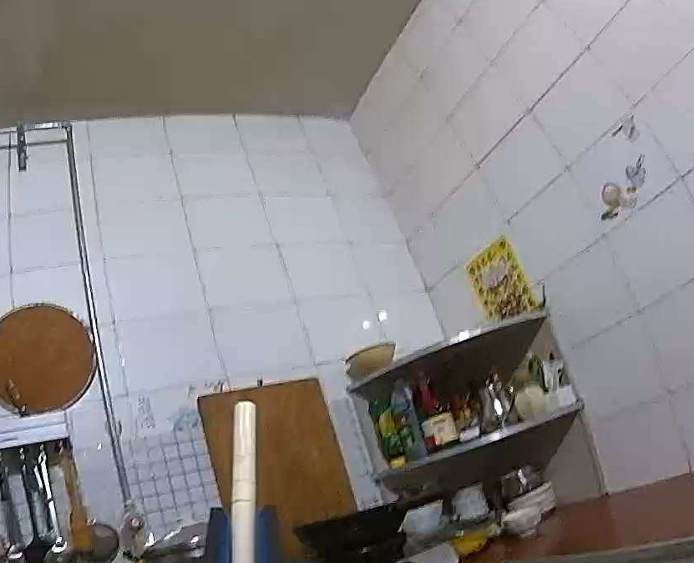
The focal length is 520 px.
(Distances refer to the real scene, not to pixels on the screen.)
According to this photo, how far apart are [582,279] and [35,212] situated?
1870 mm

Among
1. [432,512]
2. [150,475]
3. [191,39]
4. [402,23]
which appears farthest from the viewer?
[402,23]

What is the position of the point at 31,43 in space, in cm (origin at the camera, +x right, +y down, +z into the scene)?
(-104.3, -92.7, 146.4)

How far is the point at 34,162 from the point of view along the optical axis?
1.71 metres

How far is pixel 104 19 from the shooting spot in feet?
5.05

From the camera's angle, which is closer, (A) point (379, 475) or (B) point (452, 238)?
(A) point (379, 475)

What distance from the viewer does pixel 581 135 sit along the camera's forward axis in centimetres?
149.2

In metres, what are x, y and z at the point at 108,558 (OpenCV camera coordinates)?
(-0.639, 0.749, 1.149)

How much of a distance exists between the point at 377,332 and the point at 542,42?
1.26 m

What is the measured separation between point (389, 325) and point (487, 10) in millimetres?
1313

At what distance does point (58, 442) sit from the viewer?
1201mm

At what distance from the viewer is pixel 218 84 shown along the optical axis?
207.6 cm

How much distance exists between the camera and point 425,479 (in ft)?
5.47

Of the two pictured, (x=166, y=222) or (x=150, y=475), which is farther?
(x=166, y=222)

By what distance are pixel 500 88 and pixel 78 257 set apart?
160.7cm

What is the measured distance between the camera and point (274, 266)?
75.82 inches

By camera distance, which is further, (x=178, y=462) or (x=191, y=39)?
(x=191, y=39)

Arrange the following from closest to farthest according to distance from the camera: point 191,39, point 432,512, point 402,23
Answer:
1. point 432,512
2. point 191,39
3. point 402,23

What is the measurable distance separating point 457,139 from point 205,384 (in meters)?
1.33

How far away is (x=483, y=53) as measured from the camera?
1783 mm

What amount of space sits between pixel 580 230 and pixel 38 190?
1875 millimetres

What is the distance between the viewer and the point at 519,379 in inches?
63.40

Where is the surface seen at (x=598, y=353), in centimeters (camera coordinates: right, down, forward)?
(80.7, 18.3, 149.3)
